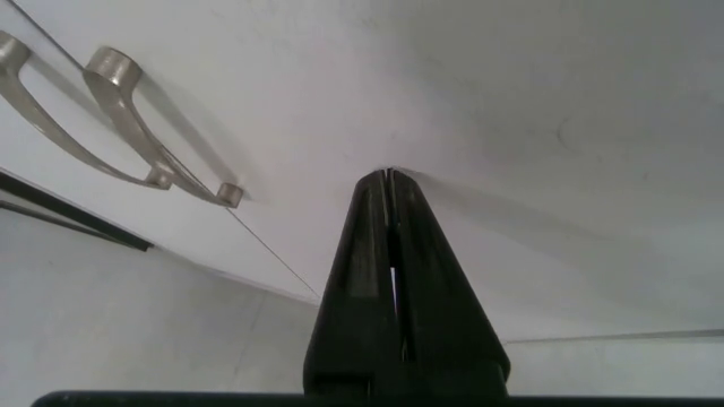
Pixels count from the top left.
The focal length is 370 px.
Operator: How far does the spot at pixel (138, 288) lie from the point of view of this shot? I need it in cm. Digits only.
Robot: 85.7
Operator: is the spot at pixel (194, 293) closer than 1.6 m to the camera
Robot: Yes.
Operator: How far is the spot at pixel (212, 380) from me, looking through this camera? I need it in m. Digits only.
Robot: 0.789
